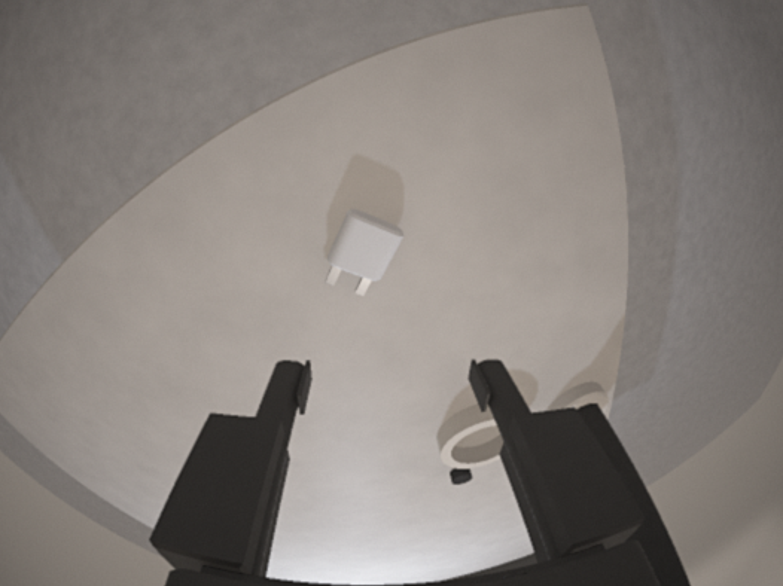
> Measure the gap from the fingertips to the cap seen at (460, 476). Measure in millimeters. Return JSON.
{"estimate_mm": 345}
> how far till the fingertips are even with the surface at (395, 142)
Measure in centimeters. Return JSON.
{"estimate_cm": 10.2}
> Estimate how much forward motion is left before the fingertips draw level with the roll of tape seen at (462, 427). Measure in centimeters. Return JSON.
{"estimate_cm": 12.8}
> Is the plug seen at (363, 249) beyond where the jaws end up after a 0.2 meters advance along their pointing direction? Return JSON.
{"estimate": false}
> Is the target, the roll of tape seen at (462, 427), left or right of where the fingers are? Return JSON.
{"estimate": "right"}
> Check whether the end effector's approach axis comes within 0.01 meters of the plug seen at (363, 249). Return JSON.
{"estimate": false}
